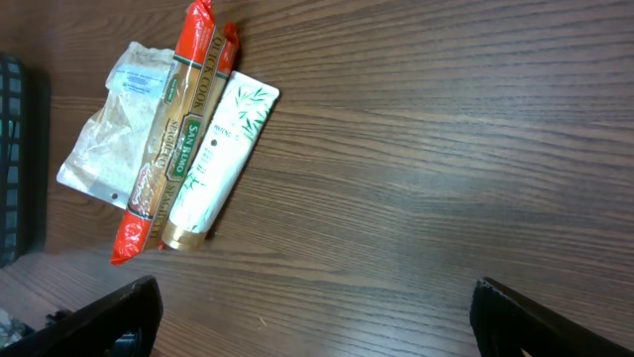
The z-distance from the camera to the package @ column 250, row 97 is 35.8cm.
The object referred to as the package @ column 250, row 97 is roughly 21.1cm long.
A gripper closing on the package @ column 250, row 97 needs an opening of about 5.2cm.
